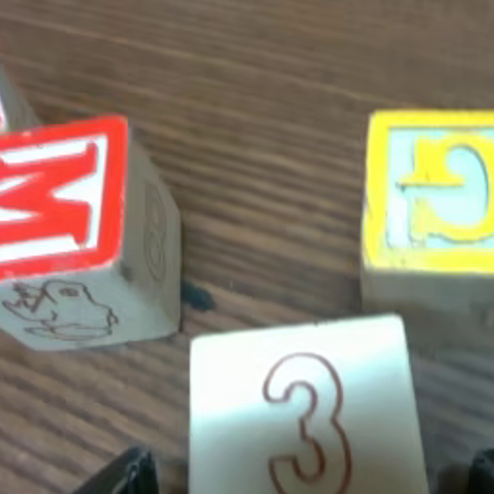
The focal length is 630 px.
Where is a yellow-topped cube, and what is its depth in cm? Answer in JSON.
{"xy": [462, 225], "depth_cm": 9.3}
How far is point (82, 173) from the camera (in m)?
0.104
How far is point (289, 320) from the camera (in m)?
0.121
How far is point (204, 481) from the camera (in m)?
0.079
